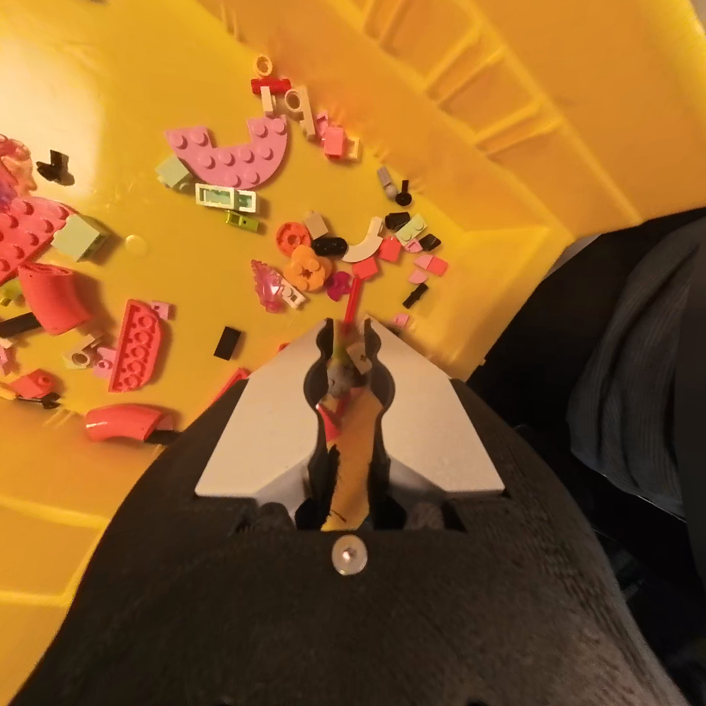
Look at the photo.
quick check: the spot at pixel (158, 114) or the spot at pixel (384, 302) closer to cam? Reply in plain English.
Comparing the spot at pixel (158, 114) with the spot at pixel (384, 302), the nearer to the camera is the spot at pixel (158, 114).
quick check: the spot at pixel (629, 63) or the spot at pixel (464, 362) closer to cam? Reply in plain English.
Comparing the spot at pixel (629, 63) with the spot at pixel (464, 362), the nearer to the camera is the spot at pixel (629, 63).
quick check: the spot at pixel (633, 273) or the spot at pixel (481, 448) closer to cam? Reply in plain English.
Comparing the spot at pixel (633, 273) with the spot at pixel (481, 448), the nearer to the camera is the spot at pixel (481, 448).
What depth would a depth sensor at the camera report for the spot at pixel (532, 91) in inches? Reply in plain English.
The spot at pixel (532, 91) sits 3.0 inches from the camera.
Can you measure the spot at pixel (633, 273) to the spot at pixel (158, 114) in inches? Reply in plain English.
In the real scene, the spot at pixel (633, 273) and the spot at pixel (158, 114) are separated by 16.0 inches, point to point.
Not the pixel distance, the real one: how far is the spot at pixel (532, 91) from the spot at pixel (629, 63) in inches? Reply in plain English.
The direct distance between the spot at pixel (532, 91) and the spot at pixel (629, 63) works out to 0.8 inches.
